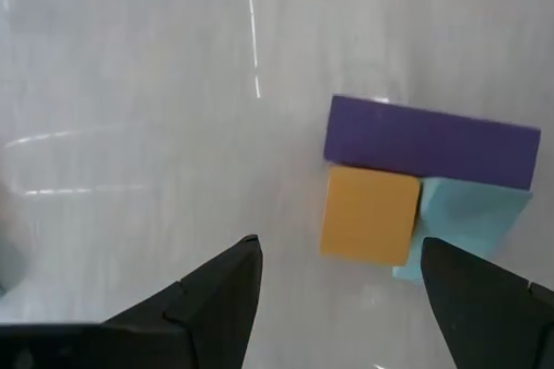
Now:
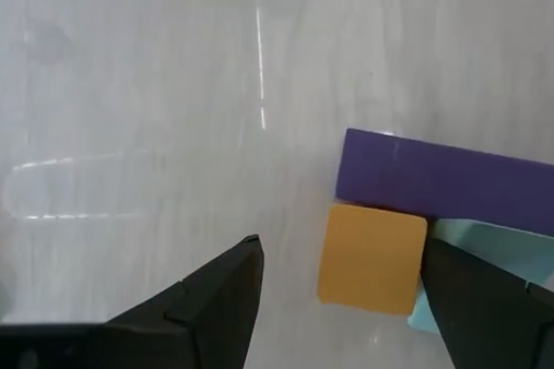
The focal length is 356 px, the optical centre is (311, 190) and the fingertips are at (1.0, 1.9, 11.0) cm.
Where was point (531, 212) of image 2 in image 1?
[505, 169]
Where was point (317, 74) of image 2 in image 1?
[308, 41]
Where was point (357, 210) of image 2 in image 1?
[354, 172]
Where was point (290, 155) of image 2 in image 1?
[283, 121]
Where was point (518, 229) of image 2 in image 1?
[489, 185]
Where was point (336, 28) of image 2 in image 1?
out of view
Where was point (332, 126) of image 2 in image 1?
[322, 91]
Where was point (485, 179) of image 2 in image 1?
[464, 139]
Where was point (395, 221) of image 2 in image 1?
[389, 182]
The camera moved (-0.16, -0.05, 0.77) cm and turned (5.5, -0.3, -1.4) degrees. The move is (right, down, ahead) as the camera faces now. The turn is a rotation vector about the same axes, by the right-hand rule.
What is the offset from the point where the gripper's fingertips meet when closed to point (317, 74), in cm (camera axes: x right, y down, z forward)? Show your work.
Same point in image 1: (308, 41)
Lens distortion: small
Without the rotation = (308, 41) rotated by (-5.5, 0.3, 1.4) degrees = (313, 80)
Parallax in y = 80 - 74 = 6 px, too small to triangulate
Estimated depth ≈ 14.2 cm
Right of the camera = (x - centre x) · depth / focal length = (317 - 311) · 14.2 / 356 = 0.2 cm
Down from the camera = (y - centre y) · depth / focal length = (74 - 190) · 14.2 / 356 = -4.6 cm
Offset = (right, down, depth) - fingertips = (0.2, -4.6, 14.2) - (1.0, 1.9, 11.0) = (-0.8, -6.5, 3.2) cm
Between the fingers? no
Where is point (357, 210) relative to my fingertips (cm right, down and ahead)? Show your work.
Same point in image 1: (354, 172)
Lens distortion: small
Without the rotation = (354, 172) rotated by (-5.5, 0.3, 1.4) degrees = (356, 207)
Parallax in y = 207 - 210 = -3 px, too small to triangulate
Estimated depth ≈ 10.9 cm
Right of the camera = (x - centre x) · depth / focal length = (357 - 311) · 10.9 / 356 = 1.4 cm
Down from the camera = (y - centre y) · depth / focal length = (210 - 190) · 10.9 / 356 = 0.6 cm
Offset = (right, down, depth) - fingertips = (1.4, 0.6, 10.9) - (1.0, 1.9, 11.0) = (0.4, -1.3, -0.1) cm
Between the fingers? maybe
